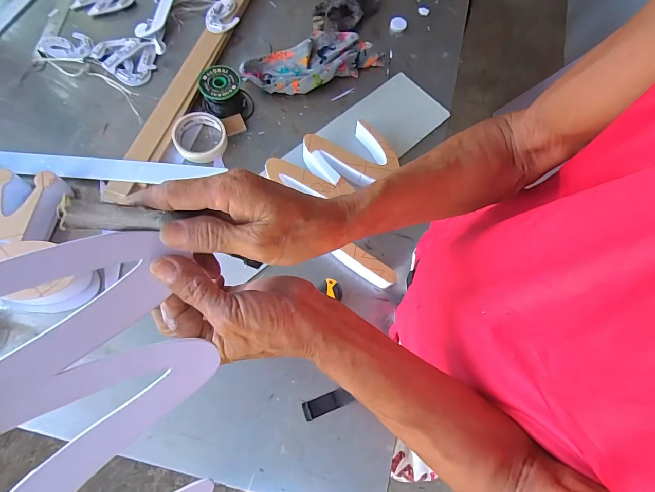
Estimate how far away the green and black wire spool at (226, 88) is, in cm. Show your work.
Endpoints: (203, 104), (254, 104)
Real size ≈ 9.2 cm
Size in the image = 254 - 203 = 51 px
Focal length ≈ 350 px
Distance from the camera = focal length · real size / size in the image = 350 · 9.2 / 51 = 63.1 cm
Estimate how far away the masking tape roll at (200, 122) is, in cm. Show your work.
Endpoints: (171, 137), (227, 137)
Real size ≈ 10.0 cm
Size in the image = 227 - 171 = 56 px
Distance from the camera = focal length · real size / size in the image = 350 · 10.0 / 56 = 62.5 cm
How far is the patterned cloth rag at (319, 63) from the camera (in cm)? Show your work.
Endpoints: (243, 80), (368, 41)
Real size ≈ 25.7 cm
Size in the image = √((368 - 243)² + (80 - 41)²) = 131 px
Distance from the camera = focal length · real size / size in the image = 350 · 25.7 / 131 = 68.7 cm
